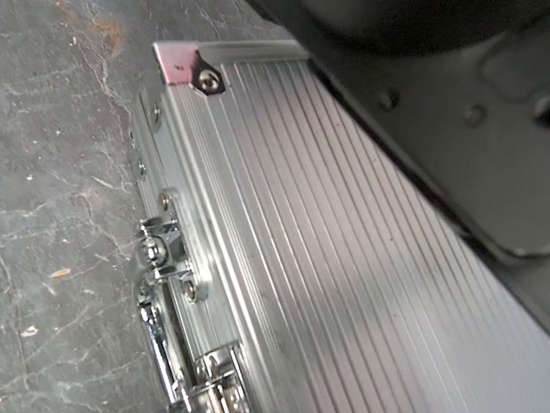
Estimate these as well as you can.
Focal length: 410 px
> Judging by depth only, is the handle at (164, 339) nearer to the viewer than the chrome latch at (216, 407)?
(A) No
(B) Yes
A
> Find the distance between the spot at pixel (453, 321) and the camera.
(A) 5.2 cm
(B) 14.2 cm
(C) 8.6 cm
B
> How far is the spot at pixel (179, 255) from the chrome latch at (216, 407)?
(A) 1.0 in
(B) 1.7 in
B
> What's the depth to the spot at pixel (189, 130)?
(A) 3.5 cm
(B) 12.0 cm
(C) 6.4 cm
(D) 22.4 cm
B
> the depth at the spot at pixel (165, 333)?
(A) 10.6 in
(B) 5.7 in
B
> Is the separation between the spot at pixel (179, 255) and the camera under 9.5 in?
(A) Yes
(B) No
A
